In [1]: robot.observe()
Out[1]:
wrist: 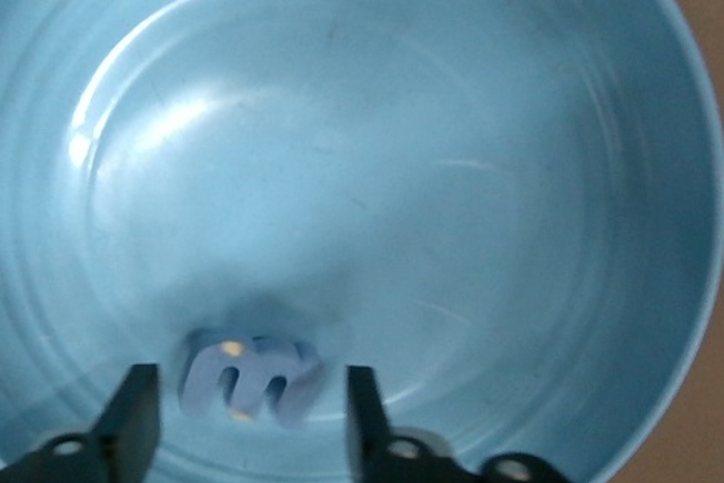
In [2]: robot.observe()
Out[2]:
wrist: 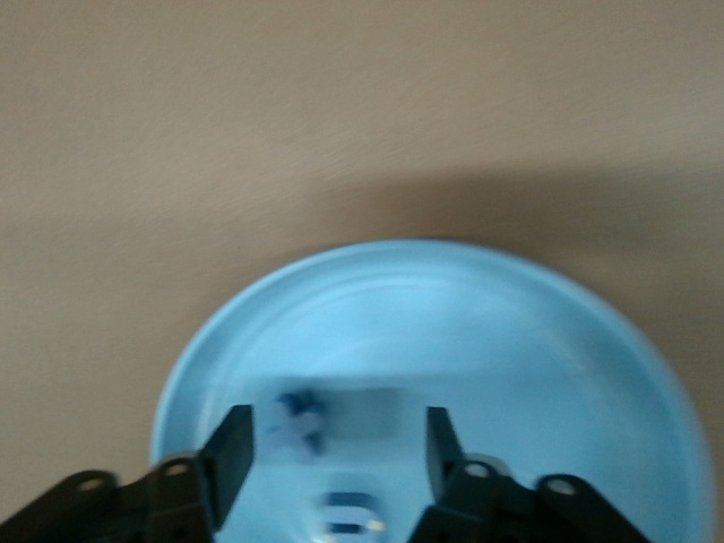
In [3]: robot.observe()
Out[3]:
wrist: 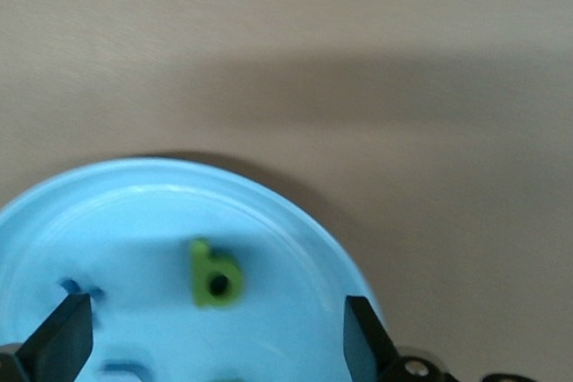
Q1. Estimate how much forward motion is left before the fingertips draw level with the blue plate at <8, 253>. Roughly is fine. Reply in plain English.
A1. The along-axis distance from the fingertips to the blue plate at <8, 253> works out to 3 cm.

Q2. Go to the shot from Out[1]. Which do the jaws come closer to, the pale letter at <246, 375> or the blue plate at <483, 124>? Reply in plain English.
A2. The fingertips lie closer to one of the pale letter at <246, 375> and the blue plate at <483, 124>: the pale letter.

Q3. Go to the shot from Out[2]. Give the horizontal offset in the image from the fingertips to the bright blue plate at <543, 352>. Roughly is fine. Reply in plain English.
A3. Lining my fingers up with the bright blue plate at <543, 352> takes a sideways move of 8 cm to the right.

